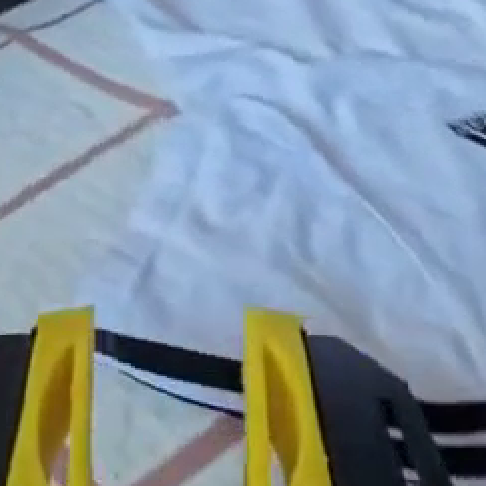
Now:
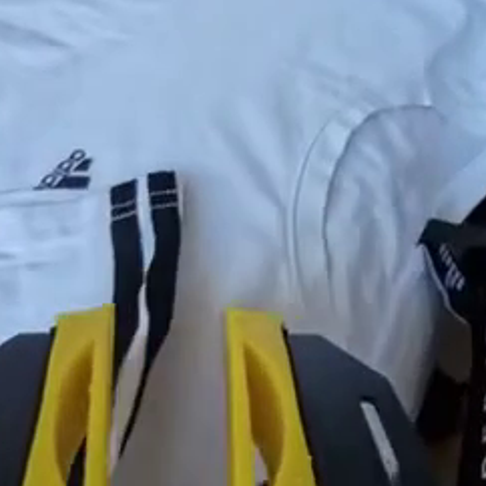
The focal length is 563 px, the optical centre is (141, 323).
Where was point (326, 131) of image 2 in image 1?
out of view
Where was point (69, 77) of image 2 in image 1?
[471, 51]
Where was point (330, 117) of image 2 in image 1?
out of view
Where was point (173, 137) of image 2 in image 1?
out of view
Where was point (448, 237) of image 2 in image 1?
out of view
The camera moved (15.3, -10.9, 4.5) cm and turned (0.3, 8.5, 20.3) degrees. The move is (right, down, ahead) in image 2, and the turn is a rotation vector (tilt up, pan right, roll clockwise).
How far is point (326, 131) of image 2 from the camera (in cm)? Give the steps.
In image 1: out of view, so can't triangulate
Depth ≈ 27.2 cm
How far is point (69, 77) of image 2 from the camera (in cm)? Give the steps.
In image 1: (471, 51)
Lens distortion: too large to triangulate
Depth ≈ 33.3 cm
